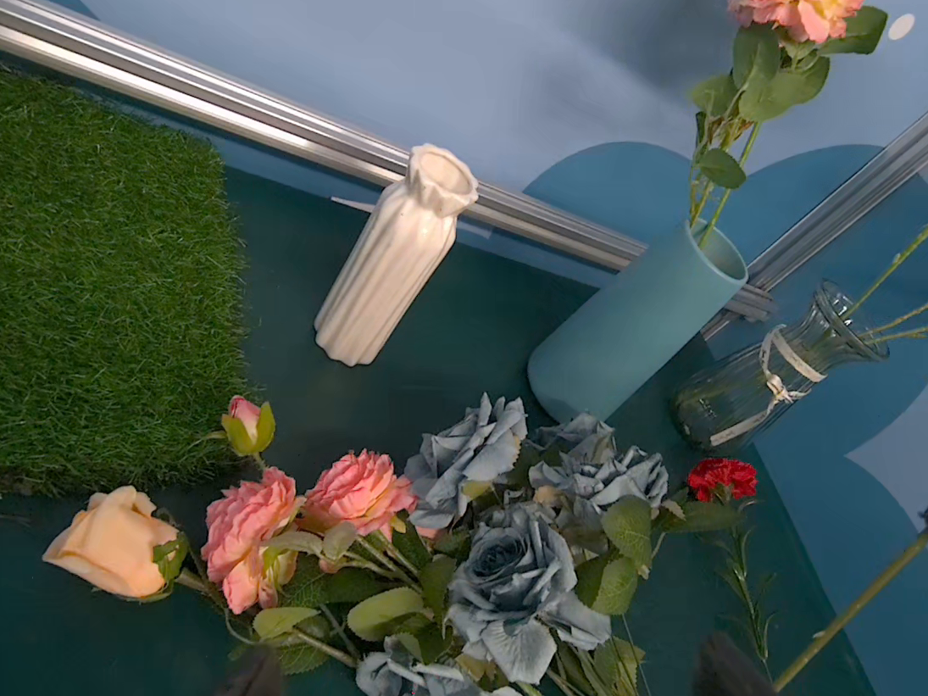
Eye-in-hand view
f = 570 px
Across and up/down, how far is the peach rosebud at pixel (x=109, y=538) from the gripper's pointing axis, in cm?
You'd move 18.2 centimetres left and 12.3 centimetres down.
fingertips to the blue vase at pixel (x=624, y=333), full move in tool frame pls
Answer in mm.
It's 118 millimetres right, 141 millimetres down and 370 millimetres forward in the gripper's frame.
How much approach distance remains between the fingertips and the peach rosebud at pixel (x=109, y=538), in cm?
14.0 centimetres or so.
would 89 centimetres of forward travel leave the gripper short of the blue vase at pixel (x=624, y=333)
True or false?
false
